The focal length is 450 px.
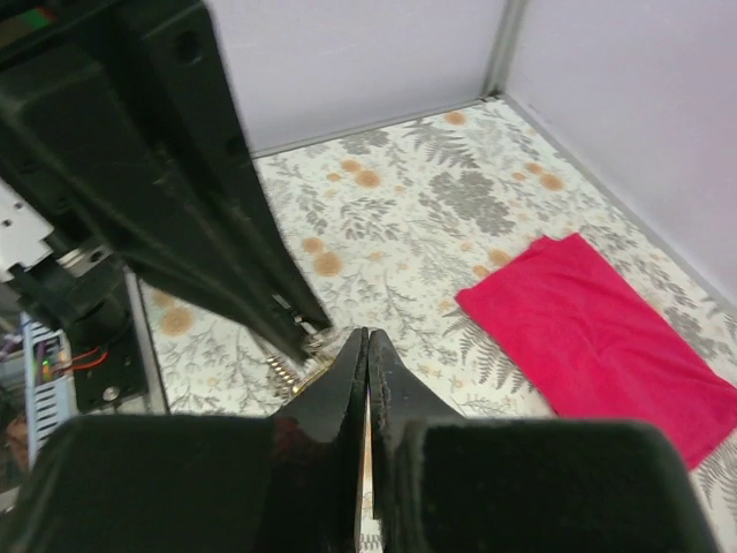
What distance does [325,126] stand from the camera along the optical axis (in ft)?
2.739

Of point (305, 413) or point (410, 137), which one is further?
point (410, 137)

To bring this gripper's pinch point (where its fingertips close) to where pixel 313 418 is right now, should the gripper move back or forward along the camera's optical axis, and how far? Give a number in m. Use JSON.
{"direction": "back", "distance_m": 0.072}

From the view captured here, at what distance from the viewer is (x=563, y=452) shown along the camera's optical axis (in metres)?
0.033

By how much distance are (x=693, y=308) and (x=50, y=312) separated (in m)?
0.763

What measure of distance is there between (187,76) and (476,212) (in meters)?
0.610

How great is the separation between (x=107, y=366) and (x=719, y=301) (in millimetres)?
789

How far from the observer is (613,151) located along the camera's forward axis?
2.397 ft

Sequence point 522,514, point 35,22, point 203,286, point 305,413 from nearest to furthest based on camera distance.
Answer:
point 522,514 < point 305,413 < point 35,22 < point 203,286

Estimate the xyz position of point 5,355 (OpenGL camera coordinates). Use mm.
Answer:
(-416, -83, -504)

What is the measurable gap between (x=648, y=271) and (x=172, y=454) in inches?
28.99

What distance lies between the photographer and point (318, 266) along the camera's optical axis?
0.607 meters

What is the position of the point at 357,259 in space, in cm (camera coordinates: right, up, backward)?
(-2.0, 3.0, -61.9)

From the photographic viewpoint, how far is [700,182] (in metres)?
0.621

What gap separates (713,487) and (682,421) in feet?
0.228

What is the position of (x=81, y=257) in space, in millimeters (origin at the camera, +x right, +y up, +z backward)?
(-109, 9, -167)

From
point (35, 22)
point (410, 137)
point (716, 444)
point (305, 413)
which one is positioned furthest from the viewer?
point (410, 137)

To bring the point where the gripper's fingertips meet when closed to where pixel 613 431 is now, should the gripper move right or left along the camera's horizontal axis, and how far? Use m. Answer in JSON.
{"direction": "right", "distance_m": 0.019}

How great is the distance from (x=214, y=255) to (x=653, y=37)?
72.1 centimetres

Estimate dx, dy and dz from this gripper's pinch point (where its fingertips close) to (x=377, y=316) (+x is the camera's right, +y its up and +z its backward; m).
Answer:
(0.006, -0.025, -0.419)

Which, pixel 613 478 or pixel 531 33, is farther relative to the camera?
pixel 531 33

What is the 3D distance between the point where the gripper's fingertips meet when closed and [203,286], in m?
0.062

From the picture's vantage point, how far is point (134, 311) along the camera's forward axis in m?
0.545

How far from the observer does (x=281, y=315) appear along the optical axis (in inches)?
6.31

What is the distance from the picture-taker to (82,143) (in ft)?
0.342

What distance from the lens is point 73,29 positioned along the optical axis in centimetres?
10.1
